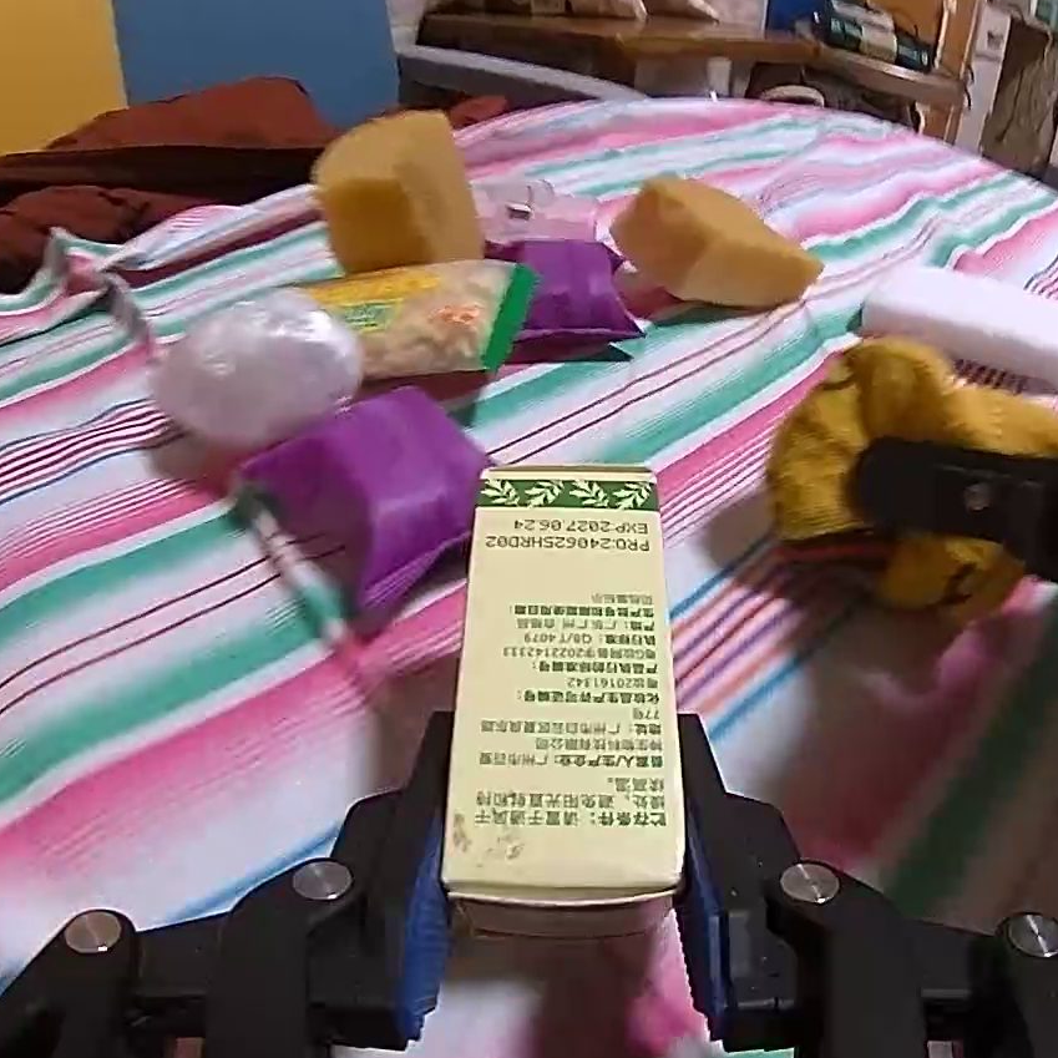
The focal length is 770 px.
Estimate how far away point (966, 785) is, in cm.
14.4
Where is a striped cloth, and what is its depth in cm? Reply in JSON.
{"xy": [55, 687], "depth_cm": 15.2}
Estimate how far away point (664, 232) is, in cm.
28.7
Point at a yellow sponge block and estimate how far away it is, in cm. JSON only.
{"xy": [692, 237], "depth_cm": 27.9}
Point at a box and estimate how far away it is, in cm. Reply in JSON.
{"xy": [567, 765], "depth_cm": 9.7}
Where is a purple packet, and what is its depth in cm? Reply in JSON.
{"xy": [388, 474], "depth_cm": 17.4}
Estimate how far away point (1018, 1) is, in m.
1.839
